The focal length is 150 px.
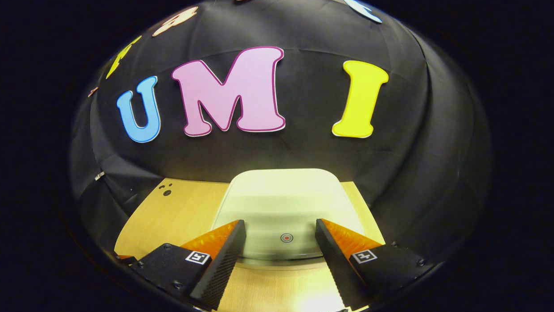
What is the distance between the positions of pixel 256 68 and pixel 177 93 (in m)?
0.274

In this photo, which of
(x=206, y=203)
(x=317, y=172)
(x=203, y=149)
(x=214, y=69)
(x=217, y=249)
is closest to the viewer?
(x=217, y=249)

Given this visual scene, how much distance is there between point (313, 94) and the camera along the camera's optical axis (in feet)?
1.164

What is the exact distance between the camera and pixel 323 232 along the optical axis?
110mm

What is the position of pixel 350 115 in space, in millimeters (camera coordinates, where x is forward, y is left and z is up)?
(381, -222, 144)

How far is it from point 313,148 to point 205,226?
526 millimetres

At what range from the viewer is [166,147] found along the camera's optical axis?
0.486m

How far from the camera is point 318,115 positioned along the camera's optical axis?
0.395 meters

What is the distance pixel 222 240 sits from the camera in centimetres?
9.4

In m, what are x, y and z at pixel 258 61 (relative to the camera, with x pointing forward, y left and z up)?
(0.296, 0.050, 0.284)

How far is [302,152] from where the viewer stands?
49.2 centimetres

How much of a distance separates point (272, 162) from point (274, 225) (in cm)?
37.7

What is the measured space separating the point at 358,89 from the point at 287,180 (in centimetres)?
35.0

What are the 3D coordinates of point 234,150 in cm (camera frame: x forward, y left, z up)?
(49.9, 15.4, 2.3)

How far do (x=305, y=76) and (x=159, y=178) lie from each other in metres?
1.020

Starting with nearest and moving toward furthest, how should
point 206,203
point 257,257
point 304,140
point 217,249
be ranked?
point 217,249 → point 257,257 → point 304,140 → point 206,203

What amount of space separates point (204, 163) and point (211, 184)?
193 millimetres

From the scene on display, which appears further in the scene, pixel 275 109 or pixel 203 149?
pixel 203 149

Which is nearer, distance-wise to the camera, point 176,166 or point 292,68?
point 292,68

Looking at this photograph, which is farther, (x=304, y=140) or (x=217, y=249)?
(x=304, y=140)

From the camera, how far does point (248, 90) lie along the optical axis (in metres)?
0.352

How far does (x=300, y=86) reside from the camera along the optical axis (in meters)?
0.342

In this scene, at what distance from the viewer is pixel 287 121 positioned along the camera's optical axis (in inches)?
16.31
